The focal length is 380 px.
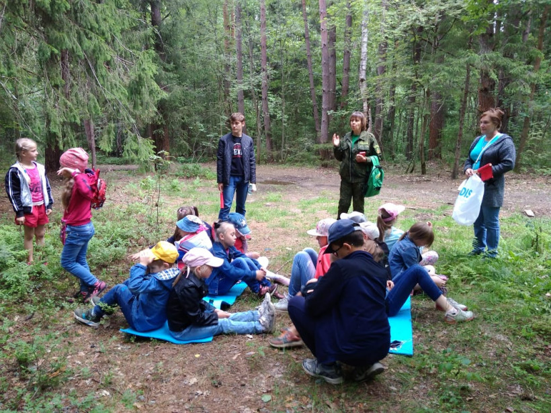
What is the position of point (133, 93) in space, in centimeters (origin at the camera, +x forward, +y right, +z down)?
(803, -303, -241)

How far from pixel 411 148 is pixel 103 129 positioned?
1736 cm

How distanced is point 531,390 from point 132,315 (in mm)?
3209

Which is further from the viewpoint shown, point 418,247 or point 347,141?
point 347,141

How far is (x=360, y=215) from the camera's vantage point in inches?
163

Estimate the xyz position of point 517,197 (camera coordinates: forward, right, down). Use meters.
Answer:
(10.02, 6.44, -0.23)

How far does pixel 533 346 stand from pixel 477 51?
11.5 meters

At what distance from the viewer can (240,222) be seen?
485 centimetres

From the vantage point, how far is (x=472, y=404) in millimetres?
2479

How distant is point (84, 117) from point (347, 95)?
14.1 m

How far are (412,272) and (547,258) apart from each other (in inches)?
102

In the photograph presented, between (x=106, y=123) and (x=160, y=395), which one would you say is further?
(x=106, y=123)

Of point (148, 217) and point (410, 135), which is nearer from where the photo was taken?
point (148, 217)

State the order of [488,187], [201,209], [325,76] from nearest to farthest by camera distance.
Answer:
[488,187] < [201,209] < [325,76]

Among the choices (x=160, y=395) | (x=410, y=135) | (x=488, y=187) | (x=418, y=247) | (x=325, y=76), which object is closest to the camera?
(x=160, y=395)

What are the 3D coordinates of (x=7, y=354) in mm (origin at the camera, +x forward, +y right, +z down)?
(3107, -2208, 1224)

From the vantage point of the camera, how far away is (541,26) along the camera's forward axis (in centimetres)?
1298

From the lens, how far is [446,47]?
12.5 meters

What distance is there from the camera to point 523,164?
14.3 metres

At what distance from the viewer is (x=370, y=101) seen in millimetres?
14148

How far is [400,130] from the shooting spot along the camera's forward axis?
97.0ft

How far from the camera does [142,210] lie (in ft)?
24.9

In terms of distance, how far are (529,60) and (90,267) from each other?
16052 millimetres
